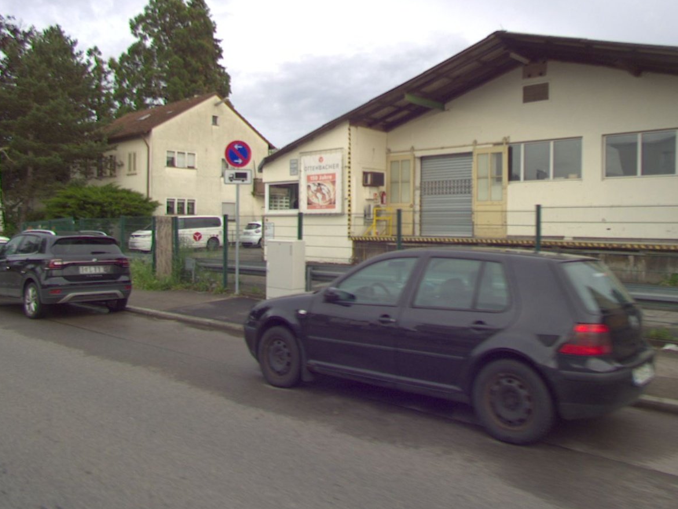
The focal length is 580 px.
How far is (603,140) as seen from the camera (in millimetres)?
16291

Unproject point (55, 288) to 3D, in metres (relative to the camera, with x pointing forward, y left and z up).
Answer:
(10.42, 4.95, -0.56)

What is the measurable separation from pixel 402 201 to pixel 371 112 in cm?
358

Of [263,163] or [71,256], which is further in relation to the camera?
[263,163]

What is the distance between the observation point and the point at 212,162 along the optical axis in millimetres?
36297

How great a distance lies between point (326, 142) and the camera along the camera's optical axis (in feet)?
68.5

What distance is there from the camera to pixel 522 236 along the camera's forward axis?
18022mm

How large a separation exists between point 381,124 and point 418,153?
176cm

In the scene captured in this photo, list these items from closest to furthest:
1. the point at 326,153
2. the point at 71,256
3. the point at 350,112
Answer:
the point at 71,256, the point at 350,112, the point at 326,153

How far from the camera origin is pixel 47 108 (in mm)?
34431

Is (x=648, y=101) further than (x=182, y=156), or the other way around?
(x=182, y=156)

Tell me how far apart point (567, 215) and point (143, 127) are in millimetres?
27123

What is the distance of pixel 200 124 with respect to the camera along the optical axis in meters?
35.6

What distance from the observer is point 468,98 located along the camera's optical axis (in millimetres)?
19131

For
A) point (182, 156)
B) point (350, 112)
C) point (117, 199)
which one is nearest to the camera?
point (350, 112)

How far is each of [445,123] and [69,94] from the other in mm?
24130

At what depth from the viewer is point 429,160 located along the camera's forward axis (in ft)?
67.9

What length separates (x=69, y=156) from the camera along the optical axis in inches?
1294

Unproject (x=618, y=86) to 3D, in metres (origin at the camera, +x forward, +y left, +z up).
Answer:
(15.84, -7.94, 4.63)

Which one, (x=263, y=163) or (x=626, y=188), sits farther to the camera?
(x=263, y=163)

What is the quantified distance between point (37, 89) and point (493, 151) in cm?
2566

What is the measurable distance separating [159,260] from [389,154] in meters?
9.92

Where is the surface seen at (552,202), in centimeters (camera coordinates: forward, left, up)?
(1731, -653, 153)
